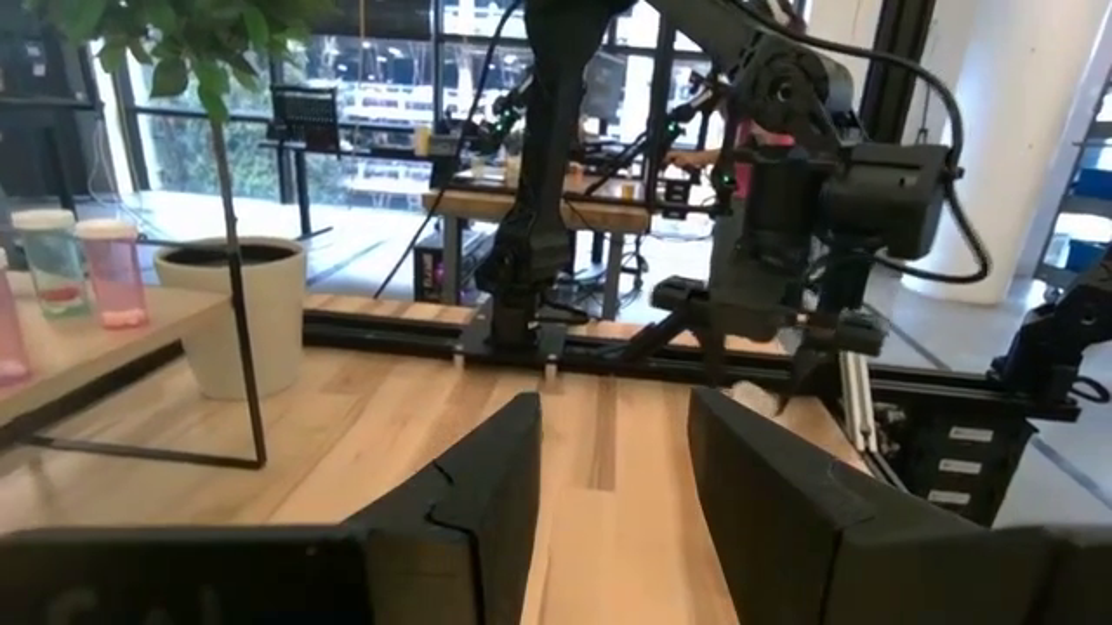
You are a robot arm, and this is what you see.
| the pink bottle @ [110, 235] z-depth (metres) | 0.318 |
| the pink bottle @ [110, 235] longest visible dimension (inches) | 2.5 |
